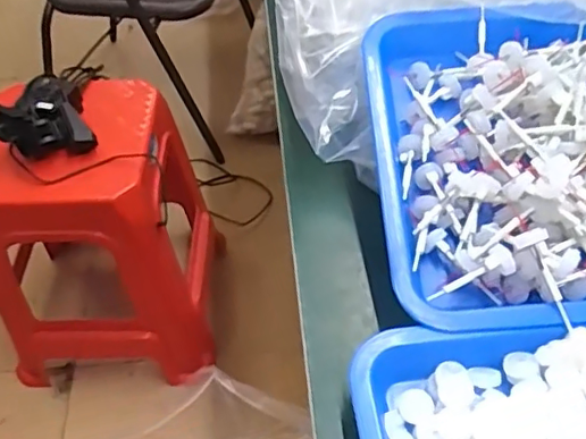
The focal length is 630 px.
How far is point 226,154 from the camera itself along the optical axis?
1707mm

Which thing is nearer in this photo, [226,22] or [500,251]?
[500,251]

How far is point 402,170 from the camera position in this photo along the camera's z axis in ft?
1.563

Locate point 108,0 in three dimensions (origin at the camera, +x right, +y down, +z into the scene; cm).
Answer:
(-42.5, -50.1, 146.0)

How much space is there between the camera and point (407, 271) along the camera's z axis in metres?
0.422

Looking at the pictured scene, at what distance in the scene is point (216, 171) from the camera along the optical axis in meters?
1.704

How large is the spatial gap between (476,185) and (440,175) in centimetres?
3.0

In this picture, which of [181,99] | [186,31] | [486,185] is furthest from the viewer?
[186,31]

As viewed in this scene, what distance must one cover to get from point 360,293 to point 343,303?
0.049 feet

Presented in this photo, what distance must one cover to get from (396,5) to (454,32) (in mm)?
52

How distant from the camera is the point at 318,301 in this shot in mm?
468

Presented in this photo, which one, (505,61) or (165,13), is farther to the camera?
(165,13)

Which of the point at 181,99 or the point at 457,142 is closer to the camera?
the point at 457,142

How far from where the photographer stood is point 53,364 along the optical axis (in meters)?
1.214

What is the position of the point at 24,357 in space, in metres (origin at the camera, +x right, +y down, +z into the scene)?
(-0.506, 0.261, 1.158)

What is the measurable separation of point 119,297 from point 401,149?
1.108 metres

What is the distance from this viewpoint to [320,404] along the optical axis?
0.415m

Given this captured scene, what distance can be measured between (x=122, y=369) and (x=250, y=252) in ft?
1.271

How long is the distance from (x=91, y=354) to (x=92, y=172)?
369 millimetres

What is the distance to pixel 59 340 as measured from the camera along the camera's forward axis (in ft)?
3.705

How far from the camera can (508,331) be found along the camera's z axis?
40.8cm

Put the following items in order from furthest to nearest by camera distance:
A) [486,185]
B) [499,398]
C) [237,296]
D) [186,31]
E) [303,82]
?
[186,31] > [237,296] > [303,82] > [486,185] > [499,398]

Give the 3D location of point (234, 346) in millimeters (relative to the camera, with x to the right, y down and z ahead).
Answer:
(-124, 266, 1309)
